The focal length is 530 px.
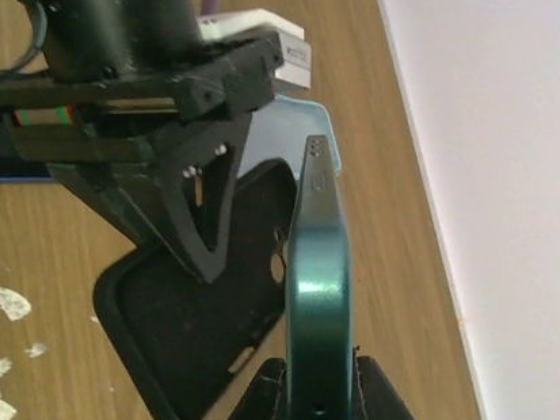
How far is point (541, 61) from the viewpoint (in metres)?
0.52

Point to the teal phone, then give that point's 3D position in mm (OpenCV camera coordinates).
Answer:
(322, 270), at (6, 8, 71)

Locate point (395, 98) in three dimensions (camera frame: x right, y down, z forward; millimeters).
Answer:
(134, -130, 605)

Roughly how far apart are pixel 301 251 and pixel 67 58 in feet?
0.47

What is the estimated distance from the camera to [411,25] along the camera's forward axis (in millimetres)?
638

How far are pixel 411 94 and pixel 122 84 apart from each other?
526mm

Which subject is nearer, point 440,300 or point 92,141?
point 92,141

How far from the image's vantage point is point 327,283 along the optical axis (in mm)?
70

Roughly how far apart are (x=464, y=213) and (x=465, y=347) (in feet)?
0.49

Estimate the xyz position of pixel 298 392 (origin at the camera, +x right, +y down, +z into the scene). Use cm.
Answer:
(0.3, 2.4, 7.1)

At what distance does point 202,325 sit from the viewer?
0.24m

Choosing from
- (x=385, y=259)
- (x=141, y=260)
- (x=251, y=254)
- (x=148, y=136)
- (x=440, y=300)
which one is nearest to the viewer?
(x=148, y=136)

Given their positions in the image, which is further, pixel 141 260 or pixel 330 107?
pixel 330 107

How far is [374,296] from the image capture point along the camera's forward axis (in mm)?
497

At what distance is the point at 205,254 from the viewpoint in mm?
231

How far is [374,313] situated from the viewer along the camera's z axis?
491 mm

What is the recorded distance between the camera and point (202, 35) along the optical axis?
215 mm

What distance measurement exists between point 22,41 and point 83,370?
214 mm
